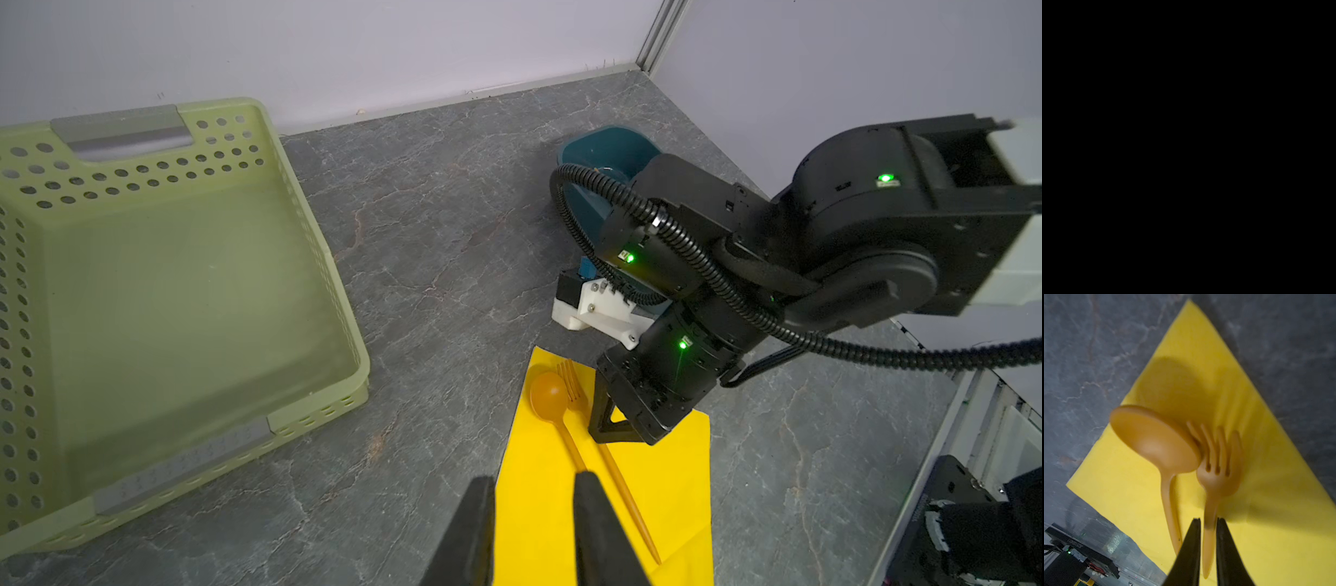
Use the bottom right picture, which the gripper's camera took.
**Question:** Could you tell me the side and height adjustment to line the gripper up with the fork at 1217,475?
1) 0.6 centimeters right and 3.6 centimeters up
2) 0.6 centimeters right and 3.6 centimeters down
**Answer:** 1

